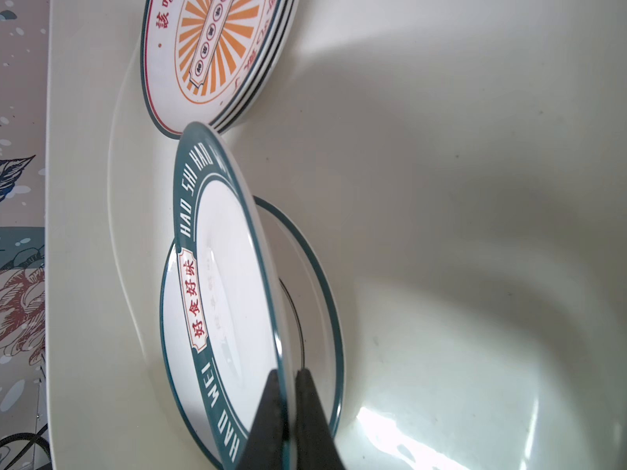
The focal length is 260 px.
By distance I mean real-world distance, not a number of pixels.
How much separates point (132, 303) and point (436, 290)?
0.799 ft

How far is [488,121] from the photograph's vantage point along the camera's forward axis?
10.7 centimetres

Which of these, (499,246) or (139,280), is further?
(139,280)

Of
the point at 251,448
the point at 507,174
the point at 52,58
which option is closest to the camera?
the point at 251,448

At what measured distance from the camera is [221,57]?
183 millimetres

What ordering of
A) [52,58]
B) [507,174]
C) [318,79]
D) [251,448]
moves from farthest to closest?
[52,58], [318,79], [507,174], [251,448]

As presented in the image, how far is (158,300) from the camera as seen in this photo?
0.791 ft

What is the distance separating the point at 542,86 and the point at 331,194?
0.09 m

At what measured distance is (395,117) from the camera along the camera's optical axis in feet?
0.41

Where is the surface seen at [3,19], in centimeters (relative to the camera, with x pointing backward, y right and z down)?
(-42.5, -56.6, -36.8)

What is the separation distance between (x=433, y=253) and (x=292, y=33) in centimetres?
15.0

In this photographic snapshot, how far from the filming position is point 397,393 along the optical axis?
0.430 ft

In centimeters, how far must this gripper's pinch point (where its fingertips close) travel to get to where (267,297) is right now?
3.5

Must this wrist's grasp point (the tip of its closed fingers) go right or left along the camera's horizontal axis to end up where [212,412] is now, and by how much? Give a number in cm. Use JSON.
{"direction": "left", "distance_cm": 6.1}

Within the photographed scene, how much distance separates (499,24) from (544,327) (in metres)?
0.10

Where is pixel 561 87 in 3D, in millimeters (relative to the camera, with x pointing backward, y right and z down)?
(-97, 83, -47)

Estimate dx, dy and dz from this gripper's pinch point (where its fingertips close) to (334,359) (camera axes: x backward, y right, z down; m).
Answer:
(-0.055, 0.021, 0.016)

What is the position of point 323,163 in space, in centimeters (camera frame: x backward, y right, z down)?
(-15.1, 0.5, -3.8)

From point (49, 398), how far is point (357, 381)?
0.22 meters

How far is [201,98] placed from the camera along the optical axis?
0.644 feet

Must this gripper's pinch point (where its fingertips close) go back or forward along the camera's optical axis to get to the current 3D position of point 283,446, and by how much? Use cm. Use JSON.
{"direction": "back", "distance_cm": 2.4}

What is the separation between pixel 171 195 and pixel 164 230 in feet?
0.11

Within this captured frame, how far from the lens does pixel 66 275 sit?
193mm

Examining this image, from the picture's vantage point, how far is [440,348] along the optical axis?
0.396ft

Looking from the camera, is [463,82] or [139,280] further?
[139,280]

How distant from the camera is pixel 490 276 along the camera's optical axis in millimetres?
111
